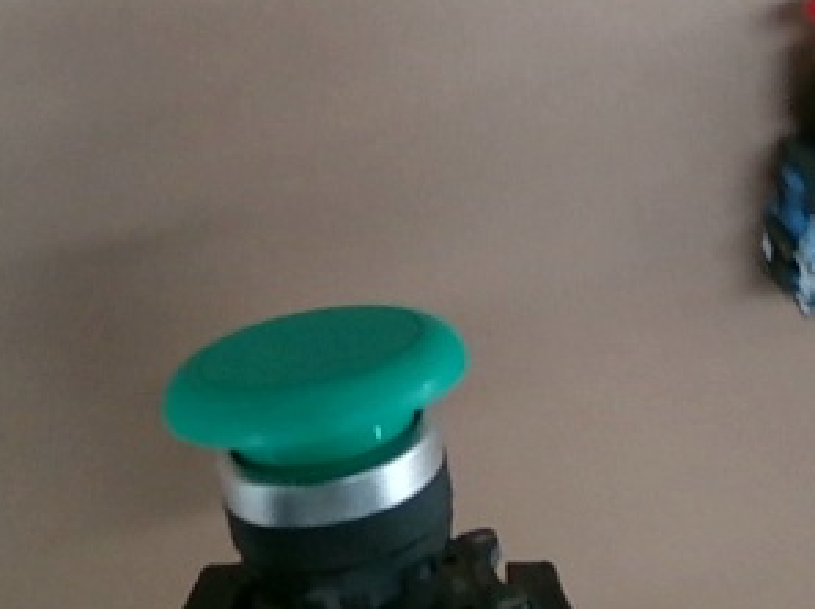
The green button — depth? 127 millimeters.
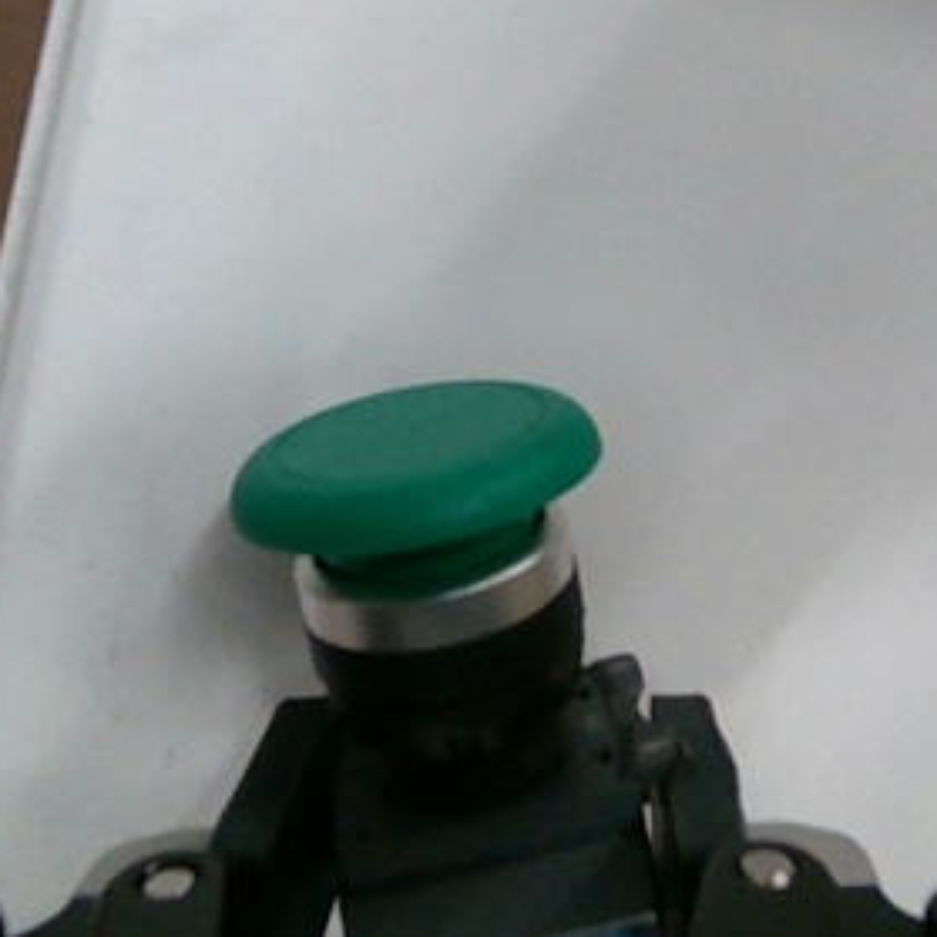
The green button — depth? 125 millimeters.
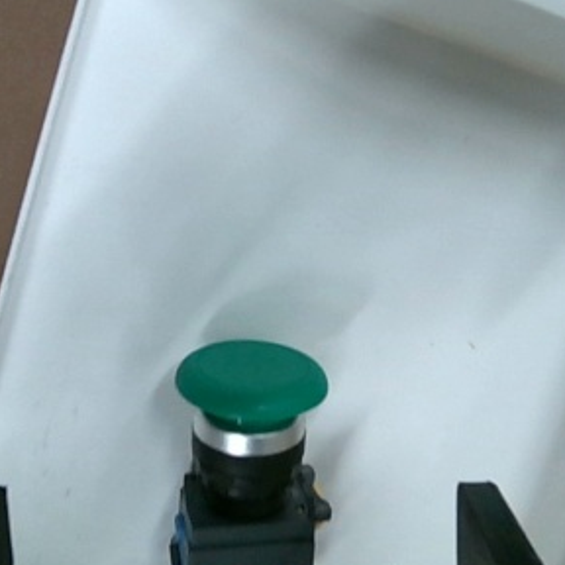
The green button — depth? 185 millimeters.
